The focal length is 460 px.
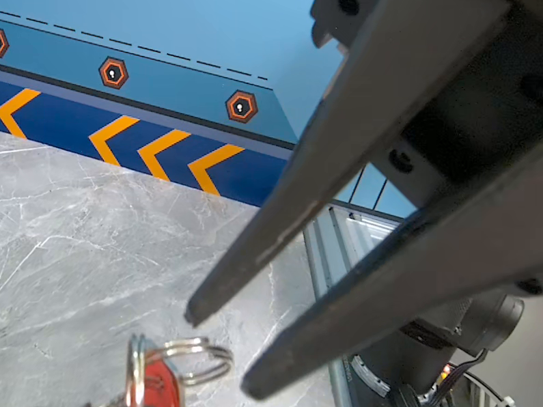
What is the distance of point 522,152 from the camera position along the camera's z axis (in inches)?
3.92

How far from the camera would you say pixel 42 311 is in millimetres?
365

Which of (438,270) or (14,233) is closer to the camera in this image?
(438,270)

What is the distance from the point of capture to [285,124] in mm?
690

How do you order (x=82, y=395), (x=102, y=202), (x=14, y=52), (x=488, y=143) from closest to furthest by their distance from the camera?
(x=488, y=143), (x=82, y=395), (x=102, y=202), (x=14, y=52)

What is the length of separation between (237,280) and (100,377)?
0.958 feet

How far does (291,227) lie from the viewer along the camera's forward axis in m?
0.096

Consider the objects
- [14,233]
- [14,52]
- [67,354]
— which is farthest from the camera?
[14,52]

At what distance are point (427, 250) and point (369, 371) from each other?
36.7 cm

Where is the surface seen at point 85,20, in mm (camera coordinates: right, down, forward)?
(-267, -251, 611)

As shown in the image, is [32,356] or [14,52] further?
[14,52]

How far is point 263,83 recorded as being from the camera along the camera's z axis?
0.663 m

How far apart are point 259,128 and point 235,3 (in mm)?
167

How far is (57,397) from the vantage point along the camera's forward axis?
310mm

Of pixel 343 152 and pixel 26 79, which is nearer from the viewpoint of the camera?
pixel 343 152

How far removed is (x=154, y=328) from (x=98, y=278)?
7.6 centimetres

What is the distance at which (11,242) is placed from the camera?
418mm

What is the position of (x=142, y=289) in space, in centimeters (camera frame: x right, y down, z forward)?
(-12.6, 7.9, 43.6)

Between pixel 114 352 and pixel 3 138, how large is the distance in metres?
0.394

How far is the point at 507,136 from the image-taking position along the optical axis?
0.120 metres

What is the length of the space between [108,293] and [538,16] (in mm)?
391

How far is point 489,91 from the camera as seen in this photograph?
0.377 ft

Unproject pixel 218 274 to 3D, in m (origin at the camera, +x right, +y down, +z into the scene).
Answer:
(-0.012, 0.014, 0.097)
